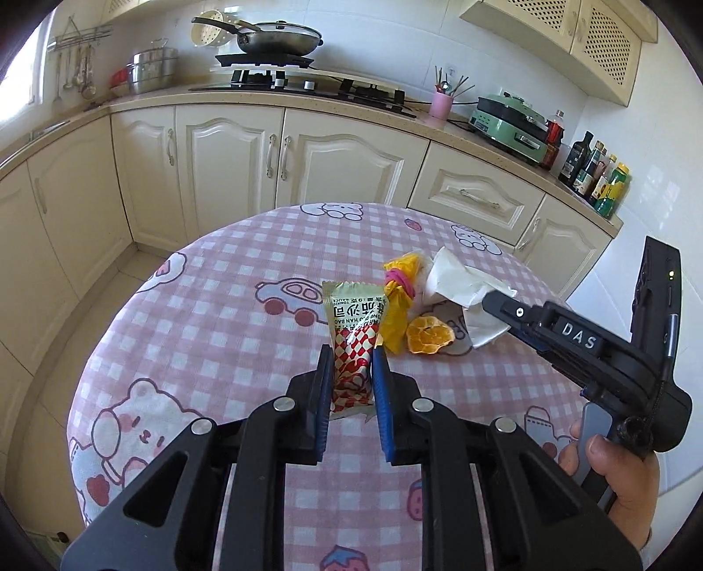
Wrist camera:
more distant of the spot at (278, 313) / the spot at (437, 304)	the spot at (437, 304)
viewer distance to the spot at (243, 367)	17 cm
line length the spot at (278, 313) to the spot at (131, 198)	122 cm
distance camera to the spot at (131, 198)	87 cm
